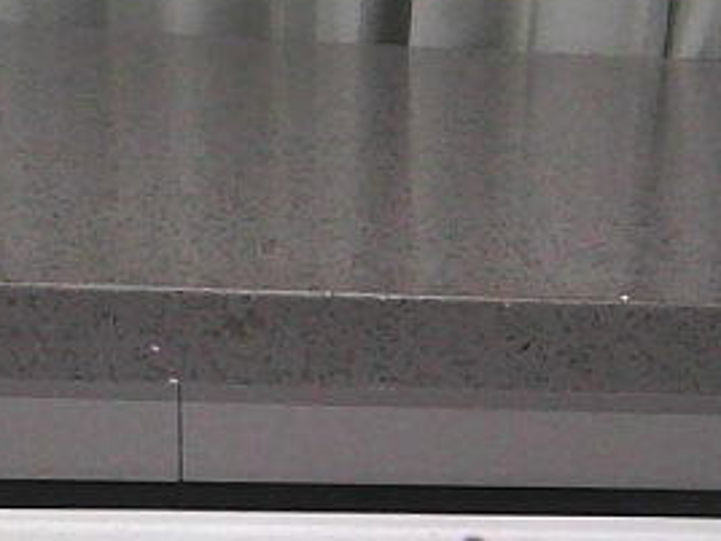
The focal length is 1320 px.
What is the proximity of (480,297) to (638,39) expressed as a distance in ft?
2.138

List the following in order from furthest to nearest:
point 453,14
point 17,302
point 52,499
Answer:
point 453,14, point 52,499, point 17,302

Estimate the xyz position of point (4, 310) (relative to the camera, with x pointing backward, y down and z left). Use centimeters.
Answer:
(-50.8, 1.6, 13.4)

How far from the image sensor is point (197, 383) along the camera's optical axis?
0.527 metres

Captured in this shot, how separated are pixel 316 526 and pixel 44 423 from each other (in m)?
0.116

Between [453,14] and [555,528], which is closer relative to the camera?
[555,528]

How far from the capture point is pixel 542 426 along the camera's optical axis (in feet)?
1.765

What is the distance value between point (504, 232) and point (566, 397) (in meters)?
0.101

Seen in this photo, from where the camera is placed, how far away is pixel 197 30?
1.117m

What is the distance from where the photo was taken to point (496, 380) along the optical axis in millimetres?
518

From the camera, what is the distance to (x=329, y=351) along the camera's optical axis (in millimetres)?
514

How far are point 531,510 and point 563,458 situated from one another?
28mm

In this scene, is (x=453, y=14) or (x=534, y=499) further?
(x=453, y=14)

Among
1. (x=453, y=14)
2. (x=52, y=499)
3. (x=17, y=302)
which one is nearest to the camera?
(x=17, y=302)

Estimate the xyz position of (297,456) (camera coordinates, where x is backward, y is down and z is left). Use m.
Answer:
(-0.545, 0.077, 0.026)

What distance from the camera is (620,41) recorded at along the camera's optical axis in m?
1.103

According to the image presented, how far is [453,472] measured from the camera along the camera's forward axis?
1.797 ft

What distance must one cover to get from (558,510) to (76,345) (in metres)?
0.209

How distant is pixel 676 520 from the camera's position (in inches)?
21.23

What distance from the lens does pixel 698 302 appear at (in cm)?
51.3

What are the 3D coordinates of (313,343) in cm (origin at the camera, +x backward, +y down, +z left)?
(-51.3, 2.8, 1.8)

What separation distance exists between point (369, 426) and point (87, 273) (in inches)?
5.01
